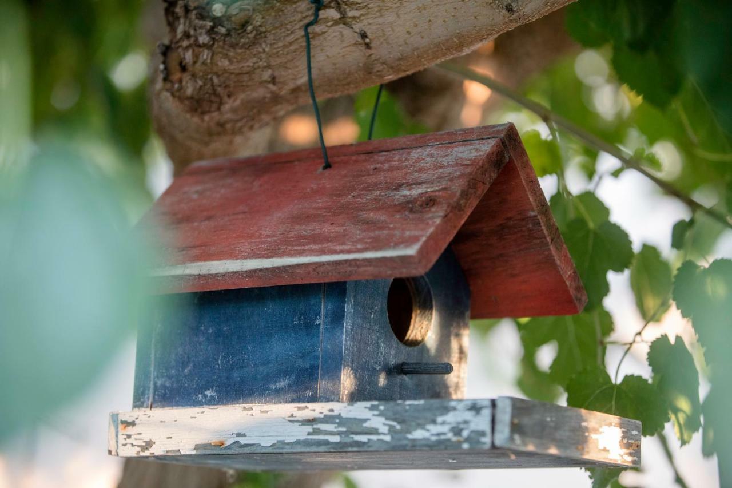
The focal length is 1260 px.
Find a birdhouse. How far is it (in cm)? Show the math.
Pixel: (354, 311)
Edge pixels: (142, 326), (585, 297)
Apparent span = √((585 - 142)² + (326 - 297)²) = 444 px
Real span ≈ 24.4 cm
Distance = focal length × real span / apparent span = 1260 × 24.4 / 444 = 69.2 cm
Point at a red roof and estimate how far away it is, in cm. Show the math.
Pixel: (373, 219)
Edge pixels: (142, 219), (556, 226)
Apparent span = √((556 - 142)² + (226 - 219)²) = 414 px
Real span ≈ 23.0 cm
Distance = focal length × real span / apparent span = 1260 × 23.0 / 414 = 70.0 cm
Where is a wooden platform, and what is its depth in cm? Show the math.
Pixel: (380, 433)
Edge pixels: (109, 433), (640, 437)
Apparent span = √((640 - 109)² + (437 - 433)²) = 531 px
Real span ≈ 27.0 cm
Distance = focal length × real span / apparent span = 1260 × 27.0 / 531 = 64.1 cm
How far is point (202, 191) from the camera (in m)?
0.775
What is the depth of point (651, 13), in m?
0.813
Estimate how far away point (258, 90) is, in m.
0.804
